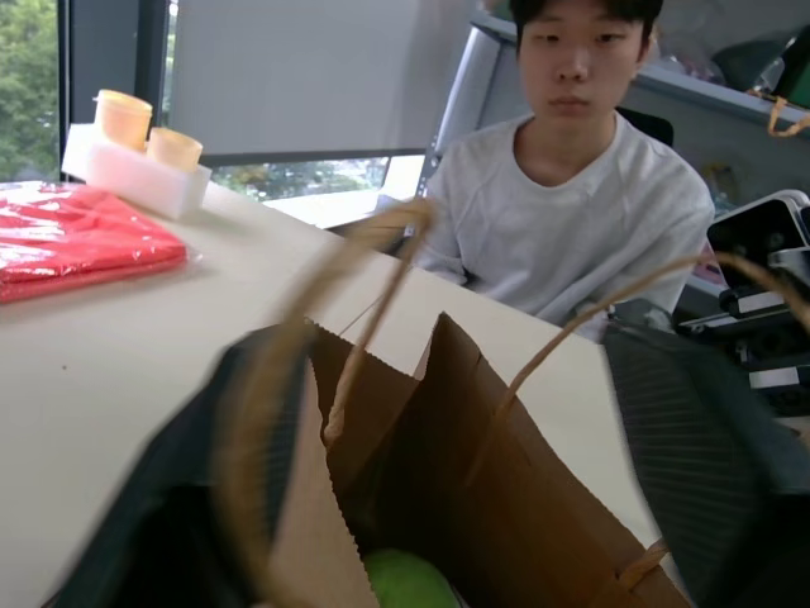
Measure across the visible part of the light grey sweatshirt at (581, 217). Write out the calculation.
Real span ≈ 40.8 cm
Edges: (441, 159), (677, 257)
Apparent span = √((677 − 441)² + (257 − 159)²) = 256 px
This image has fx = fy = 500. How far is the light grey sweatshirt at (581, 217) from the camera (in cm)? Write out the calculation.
Depth = focal length × real span ÷ apparent span = 500 × 40.8 ÷ 256 = 79.7 cm
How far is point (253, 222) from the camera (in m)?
0.646
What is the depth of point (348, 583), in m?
0.069
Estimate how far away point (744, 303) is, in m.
0.233
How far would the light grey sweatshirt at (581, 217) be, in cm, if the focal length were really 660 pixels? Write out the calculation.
Depth = focal length × real span ÷ apparent span = 660 × 40.8 ÷ 256 = 105.2 cm
